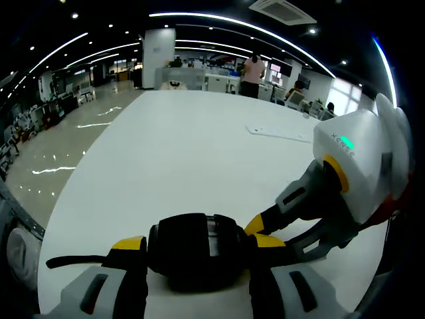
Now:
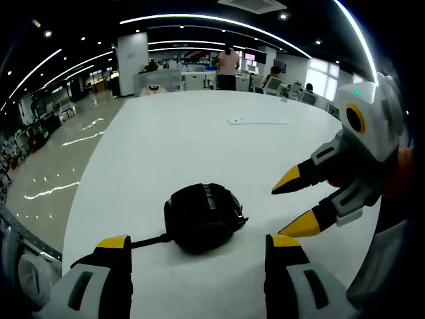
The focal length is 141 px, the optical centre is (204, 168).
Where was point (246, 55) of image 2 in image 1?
[272, 65]
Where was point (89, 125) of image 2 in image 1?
[106, 111]
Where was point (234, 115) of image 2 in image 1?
[254, 124]
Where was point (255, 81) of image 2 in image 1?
[277, 93]
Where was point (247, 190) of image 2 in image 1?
hidden
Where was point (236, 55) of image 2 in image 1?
[262, 64]
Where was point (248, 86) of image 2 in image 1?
[270, 97]
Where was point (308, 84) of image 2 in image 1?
[330, 104]
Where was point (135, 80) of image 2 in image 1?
[158, 74]
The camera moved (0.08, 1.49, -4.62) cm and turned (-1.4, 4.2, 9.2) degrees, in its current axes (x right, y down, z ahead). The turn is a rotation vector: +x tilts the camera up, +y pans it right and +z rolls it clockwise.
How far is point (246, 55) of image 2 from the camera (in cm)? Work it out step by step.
Same point in image 1: (272, 65)
Lens distortion: too large to triangulate
Estimated depth: about 288.7 cm
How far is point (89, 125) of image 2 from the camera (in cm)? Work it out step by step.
Same point in image 1: (106, 111)
Lens distortion: too large to triangulate
Estimated depth: about 236.2 cm
